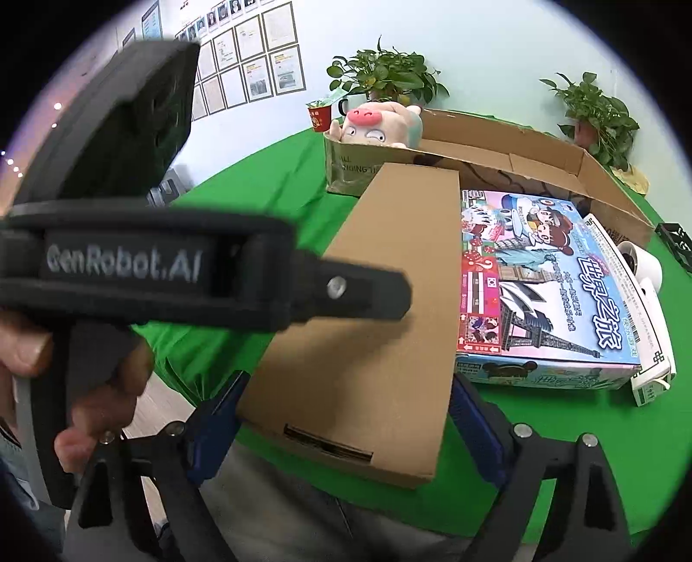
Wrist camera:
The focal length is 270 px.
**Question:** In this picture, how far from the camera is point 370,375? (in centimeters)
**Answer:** 9.7 cm

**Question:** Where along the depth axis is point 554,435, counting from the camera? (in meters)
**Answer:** 0.116 m

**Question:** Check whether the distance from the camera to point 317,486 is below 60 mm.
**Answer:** nope

